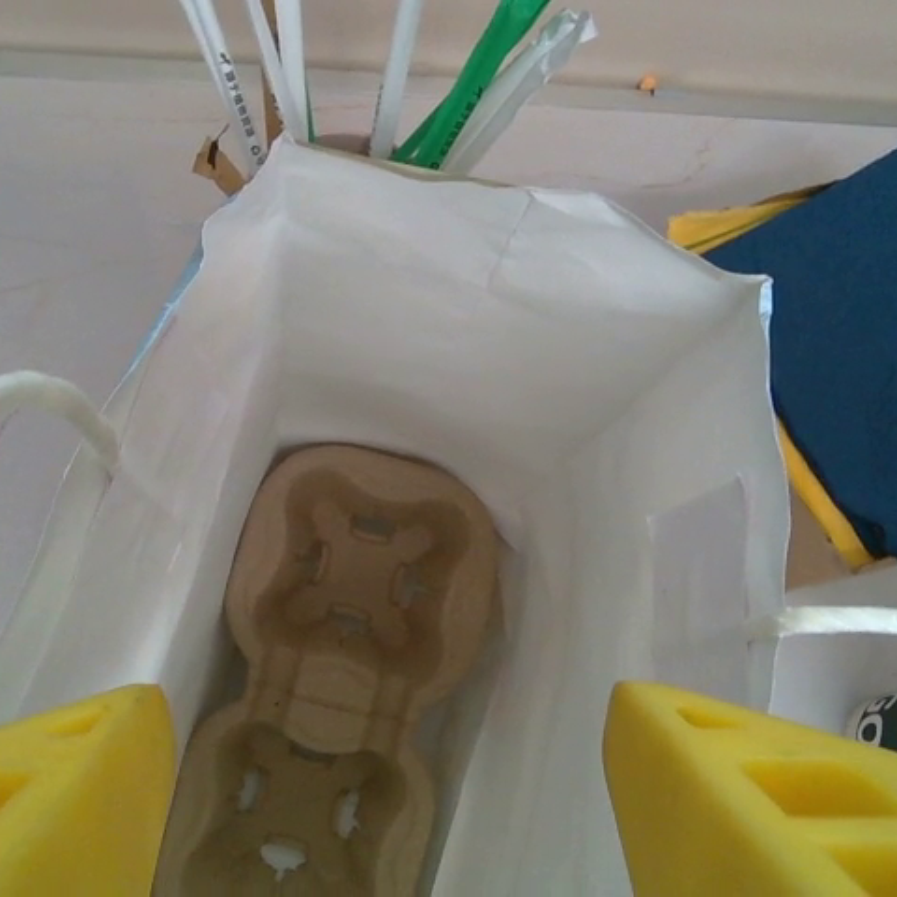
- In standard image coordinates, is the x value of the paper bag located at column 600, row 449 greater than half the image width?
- yes
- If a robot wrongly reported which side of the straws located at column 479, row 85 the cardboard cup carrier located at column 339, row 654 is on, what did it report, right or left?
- right
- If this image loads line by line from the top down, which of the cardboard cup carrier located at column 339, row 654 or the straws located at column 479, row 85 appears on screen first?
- the straws
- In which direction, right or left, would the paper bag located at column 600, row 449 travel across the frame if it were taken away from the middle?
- right
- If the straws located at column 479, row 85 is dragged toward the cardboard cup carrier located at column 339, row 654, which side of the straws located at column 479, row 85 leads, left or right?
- left
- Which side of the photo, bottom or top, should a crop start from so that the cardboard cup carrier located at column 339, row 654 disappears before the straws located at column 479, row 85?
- bottom
